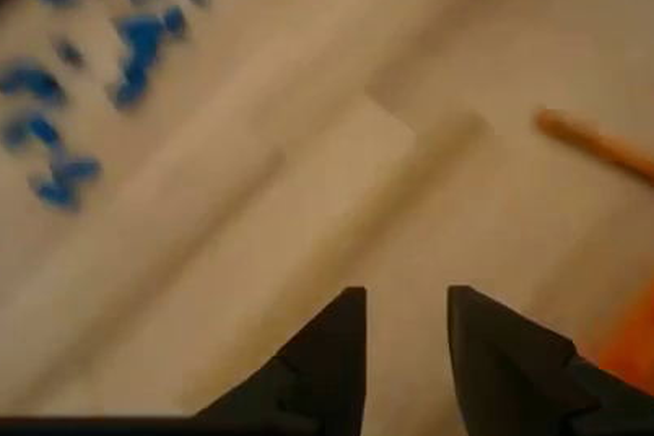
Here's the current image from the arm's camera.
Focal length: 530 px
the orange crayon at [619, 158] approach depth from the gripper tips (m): 0.142
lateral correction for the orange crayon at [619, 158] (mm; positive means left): -105
